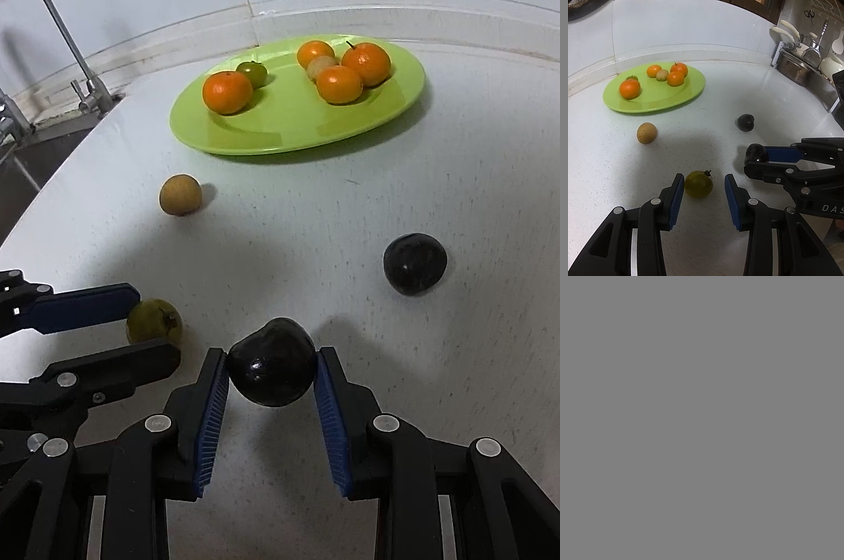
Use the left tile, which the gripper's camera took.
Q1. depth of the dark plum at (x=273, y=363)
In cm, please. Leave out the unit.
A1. 10.6

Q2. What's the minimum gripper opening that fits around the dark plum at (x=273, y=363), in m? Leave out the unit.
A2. 0.029

